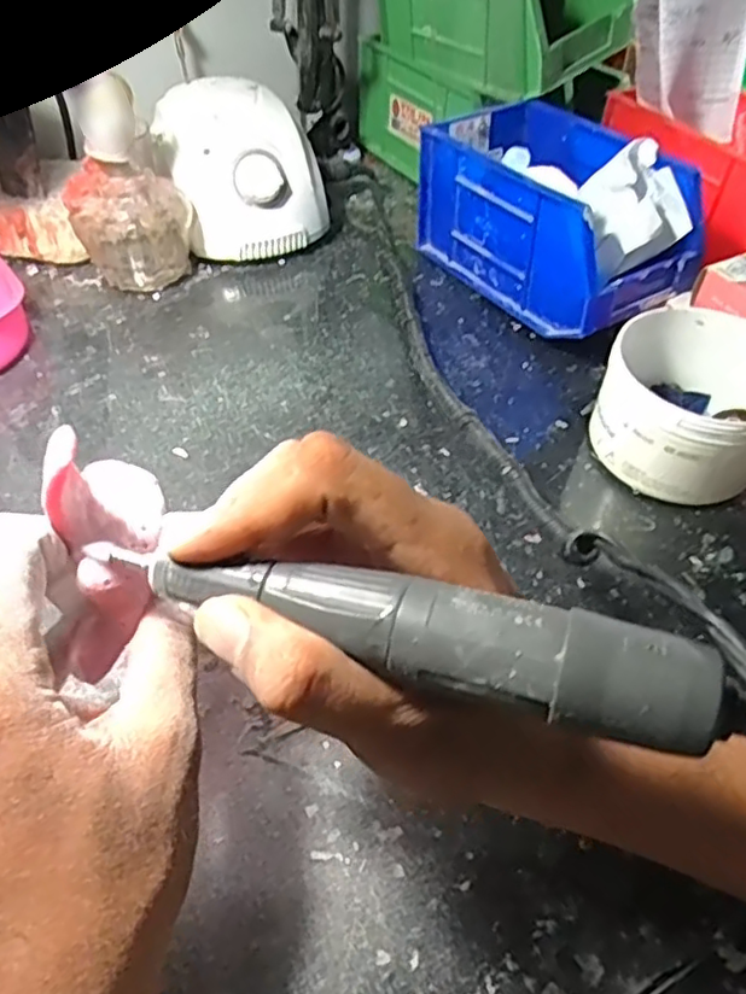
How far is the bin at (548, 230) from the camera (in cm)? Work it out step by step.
Edges: (417, 219), (703, 219)
True size ≈ 19.0 cm
Size in pixels = 703 - 417 = 286 px
Focal length ≈ 730 px
Distance = focal length * true size / size in pixels = 730 * 19.0 / 286 = 48.5 cm
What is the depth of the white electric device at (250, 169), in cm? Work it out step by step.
Edges: (208, 77), (274, 258)
True size ≈ 14.0 cm
Size in pixels = sqrt((274 - 208)^2 + (258 - 77)^2) = 193 px
Distance = focal length * true size / size in pixels = 730 * 14.0 / 193 = 53.0 cm
